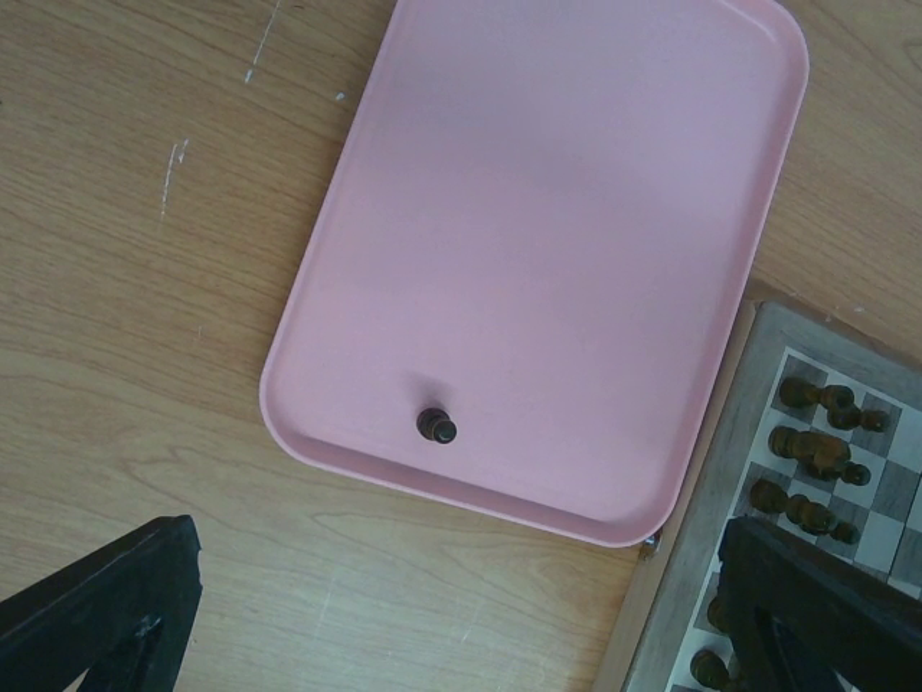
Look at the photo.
the pink tray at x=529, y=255 horizontal offset from tool tip ... Right: 3.5 centimetres.
